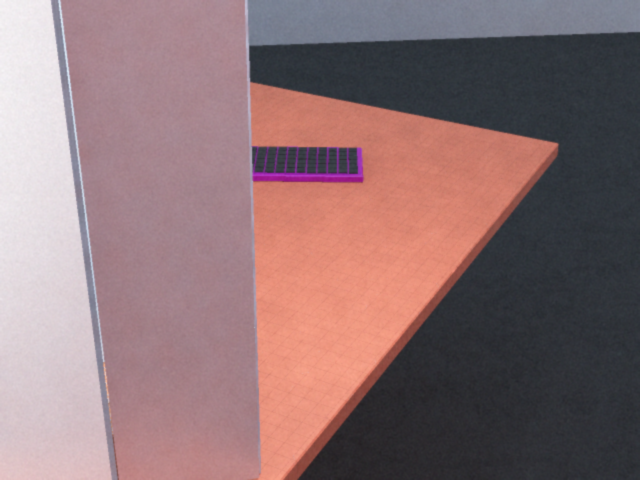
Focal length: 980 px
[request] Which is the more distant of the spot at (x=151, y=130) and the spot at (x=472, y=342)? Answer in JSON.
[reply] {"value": "spot at (x=472, y=342)"}
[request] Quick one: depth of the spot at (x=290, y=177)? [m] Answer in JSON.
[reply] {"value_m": 1.76}
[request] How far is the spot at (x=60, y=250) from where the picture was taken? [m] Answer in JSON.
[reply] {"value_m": 0.90}
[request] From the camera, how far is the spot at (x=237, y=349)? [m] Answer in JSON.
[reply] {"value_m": 1.00}
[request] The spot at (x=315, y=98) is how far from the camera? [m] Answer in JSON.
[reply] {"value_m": 2.13}
